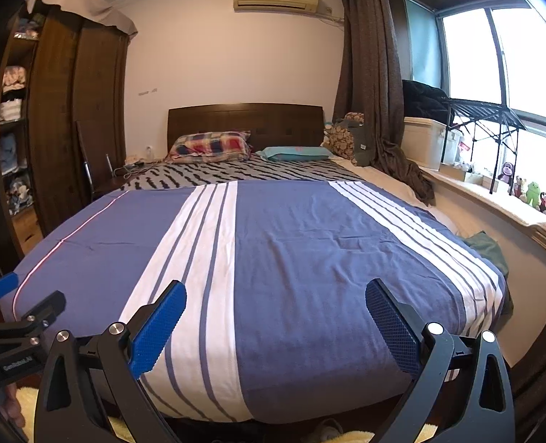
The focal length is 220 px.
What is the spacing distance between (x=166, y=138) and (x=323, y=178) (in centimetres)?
159.4

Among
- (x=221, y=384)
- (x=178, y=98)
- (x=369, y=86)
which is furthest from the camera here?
(x=178, y=98)

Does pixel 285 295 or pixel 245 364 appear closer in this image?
pixel 245 364

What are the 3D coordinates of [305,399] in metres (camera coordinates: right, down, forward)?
(0.048, 0.270, 0.255)

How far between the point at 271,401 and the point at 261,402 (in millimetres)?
15

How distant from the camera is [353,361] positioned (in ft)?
0.869

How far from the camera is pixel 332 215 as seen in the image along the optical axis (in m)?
0.709

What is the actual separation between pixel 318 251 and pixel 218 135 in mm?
1482

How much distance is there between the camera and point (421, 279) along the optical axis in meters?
0.381

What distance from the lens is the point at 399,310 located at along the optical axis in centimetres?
7.8

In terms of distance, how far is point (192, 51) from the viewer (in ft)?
5.245

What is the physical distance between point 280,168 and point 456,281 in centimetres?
121.3

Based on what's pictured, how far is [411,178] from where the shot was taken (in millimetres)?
1114

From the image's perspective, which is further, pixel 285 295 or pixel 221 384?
pixel 285 295

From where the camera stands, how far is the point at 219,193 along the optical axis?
0.910 m

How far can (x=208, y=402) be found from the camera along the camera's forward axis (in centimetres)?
24.7

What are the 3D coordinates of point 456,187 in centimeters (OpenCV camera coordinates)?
(90.5, -16.7, 81.6)

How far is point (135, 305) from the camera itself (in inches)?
12.50

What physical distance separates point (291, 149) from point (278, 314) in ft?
5.139

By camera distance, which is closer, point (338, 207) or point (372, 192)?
point (338, 207)

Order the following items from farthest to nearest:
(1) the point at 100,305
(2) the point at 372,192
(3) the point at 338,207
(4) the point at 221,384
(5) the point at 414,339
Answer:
(2) the point at 372,192 > (3) the point at 338,207 > (1) the point at 100,305 > (4) the point at 221,384 > (5) the point at 414,339

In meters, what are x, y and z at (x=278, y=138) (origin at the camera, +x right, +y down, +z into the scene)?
(0.048, -0.776, 1.979)

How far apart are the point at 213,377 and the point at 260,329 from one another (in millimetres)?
102
